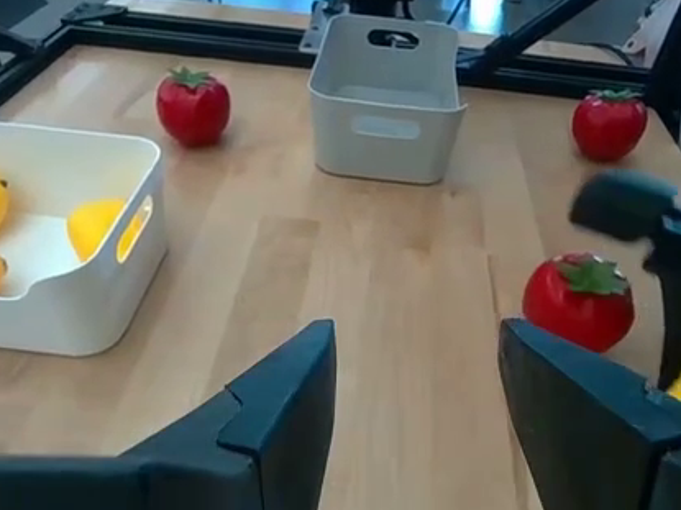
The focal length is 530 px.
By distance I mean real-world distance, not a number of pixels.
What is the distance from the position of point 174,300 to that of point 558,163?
39.5 cm

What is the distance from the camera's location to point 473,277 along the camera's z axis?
0.410 metres

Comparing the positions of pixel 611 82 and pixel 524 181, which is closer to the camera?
pixel 524 181

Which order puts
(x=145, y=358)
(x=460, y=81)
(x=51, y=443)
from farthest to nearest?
(x=460, y=81), (x=145, y=358), (x=51, y=443)

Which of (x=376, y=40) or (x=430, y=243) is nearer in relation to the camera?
(x=430, y=243)

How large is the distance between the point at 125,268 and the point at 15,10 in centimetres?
309.7

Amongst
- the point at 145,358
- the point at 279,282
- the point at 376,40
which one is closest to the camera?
the point at 145,358

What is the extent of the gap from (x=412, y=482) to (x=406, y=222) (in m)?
0.225

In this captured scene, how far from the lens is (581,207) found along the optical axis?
243 millimetres

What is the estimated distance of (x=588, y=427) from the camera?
0.224ft

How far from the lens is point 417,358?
1.160 ft

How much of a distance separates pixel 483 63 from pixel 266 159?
1.009 ft

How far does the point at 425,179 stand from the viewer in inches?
19.16

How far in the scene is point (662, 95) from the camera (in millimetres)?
619

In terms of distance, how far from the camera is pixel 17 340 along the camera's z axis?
0.331 metres

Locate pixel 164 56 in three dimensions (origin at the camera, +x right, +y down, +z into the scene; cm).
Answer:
(-21.1, -24.0, 65.3)

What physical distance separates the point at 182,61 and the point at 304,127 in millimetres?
204

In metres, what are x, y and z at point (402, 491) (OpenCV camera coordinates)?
(0.035, 0.130, 0.289)

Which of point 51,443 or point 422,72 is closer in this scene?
point 51,443

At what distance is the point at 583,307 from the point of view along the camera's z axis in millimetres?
317

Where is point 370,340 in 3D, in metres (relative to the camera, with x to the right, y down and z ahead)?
(0.021, 0.058, 0.362)

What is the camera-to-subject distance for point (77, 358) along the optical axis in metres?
0.342

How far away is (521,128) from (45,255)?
1.561 feet
